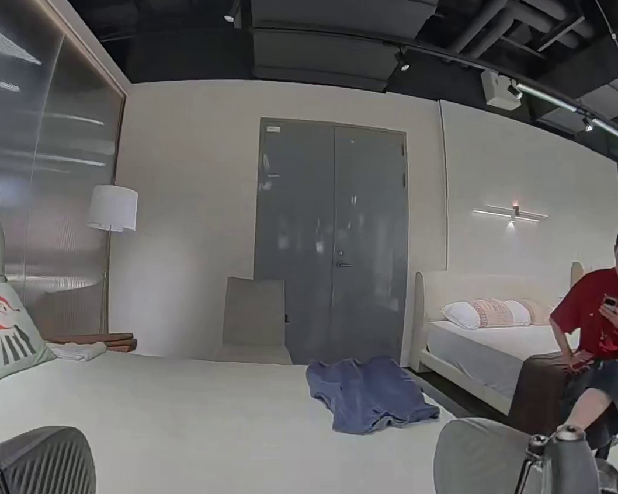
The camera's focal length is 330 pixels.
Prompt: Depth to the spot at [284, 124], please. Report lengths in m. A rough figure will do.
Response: About 3.1 meters.

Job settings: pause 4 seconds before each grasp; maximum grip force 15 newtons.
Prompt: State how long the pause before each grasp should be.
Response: 4 seconds

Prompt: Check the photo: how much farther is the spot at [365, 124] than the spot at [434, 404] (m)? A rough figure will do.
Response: 2.3 meters farther.

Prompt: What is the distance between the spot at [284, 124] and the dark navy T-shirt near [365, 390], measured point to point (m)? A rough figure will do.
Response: Roughly 2.7 meters.

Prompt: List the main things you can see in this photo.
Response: There are two beds, pillows, a crumpled piece of clothing, a chair, a floor lamp, a double door, a wall light and a person.

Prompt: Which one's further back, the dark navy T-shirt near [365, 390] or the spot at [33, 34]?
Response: The spot at [33, 34] is farther.

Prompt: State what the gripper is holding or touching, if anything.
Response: The gripper doesn't appear to be holding or touching anything.

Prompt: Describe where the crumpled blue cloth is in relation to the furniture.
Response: The crumpled blue cloth is lying on top of the white bed in the foreground.

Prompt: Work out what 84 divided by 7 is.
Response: 12

